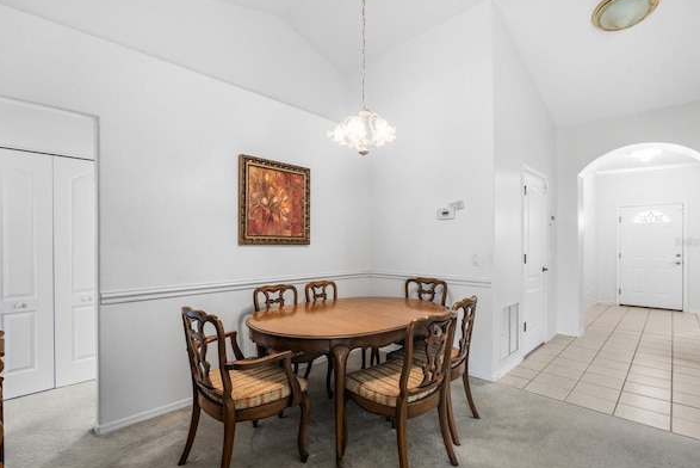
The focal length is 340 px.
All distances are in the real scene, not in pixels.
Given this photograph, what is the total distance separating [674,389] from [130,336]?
4.46 m

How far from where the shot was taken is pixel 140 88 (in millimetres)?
2472

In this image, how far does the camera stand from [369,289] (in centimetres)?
423

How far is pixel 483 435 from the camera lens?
2.25 meters

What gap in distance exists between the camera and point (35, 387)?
283 centimetres

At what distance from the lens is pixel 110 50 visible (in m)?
2.36

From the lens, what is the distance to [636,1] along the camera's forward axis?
284 centimetres

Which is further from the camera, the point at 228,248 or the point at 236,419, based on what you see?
the point at 228,248

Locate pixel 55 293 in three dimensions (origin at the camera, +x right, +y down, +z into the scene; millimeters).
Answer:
(-2691, 539, 2988)

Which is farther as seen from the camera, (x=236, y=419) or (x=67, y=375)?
(x=67, y=375)

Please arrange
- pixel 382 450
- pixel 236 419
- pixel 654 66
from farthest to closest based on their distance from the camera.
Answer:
pixel 654 66 > pixel 382 450 > pixel 236 419

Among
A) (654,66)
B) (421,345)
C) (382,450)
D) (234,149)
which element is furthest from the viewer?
(654,66)

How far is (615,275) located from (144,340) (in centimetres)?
828

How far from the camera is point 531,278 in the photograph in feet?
13.1

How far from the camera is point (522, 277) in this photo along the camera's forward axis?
3.77 metres

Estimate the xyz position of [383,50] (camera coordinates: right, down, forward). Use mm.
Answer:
(376, -2111, 3987)

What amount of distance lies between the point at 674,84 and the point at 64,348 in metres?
6.69

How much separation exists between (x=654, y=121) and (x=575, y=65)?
1411mm

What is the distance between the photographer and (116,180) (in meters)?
2.33

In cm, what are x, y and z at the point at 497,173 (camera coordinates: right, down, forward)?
(137, -56, 322)

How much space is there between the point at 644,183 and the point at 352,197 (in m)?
6.17

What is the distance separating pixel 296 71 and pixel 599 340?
4975 millimetres
